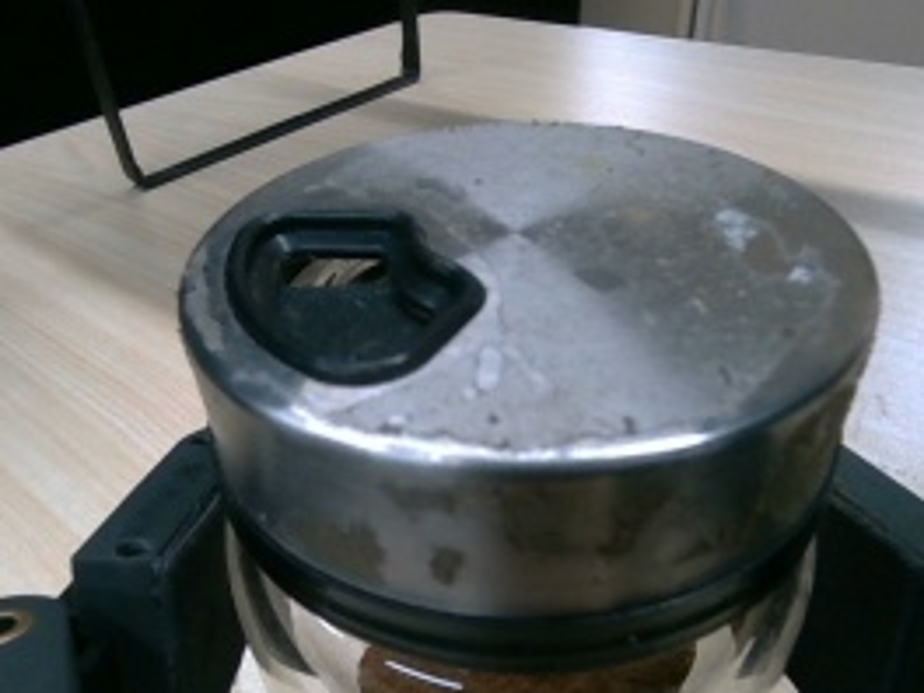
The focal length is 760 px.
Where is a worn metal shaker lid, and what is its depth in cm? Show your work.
Location: (530, 320)
Opposite edges: (197, 371), (859, 371)
Size in the image = 859 - 197 = 662 px
Real size ≈ 3.7 cm
Distance = focal length · real size / size in the image = 760 · 3.7 / 662 = 4.2 cm
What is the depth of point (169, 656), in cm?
6.8
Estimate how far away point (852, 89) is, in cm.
40.9
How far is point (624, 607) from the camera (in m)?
0.04
